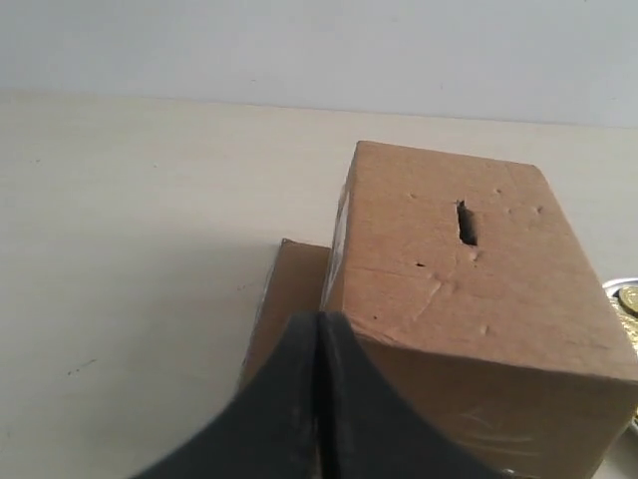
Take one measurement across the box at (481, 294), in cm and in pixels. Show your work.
Real size ≈ 21.7 cm
Edges: (355, 153), (611, 441)
Apparent size = √((611 - 355)² + (441 - 153)²) = 385 px
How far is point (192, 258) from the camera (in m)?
0.398
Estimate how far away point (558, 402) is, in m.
0.215
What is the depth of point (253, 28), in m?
0.599
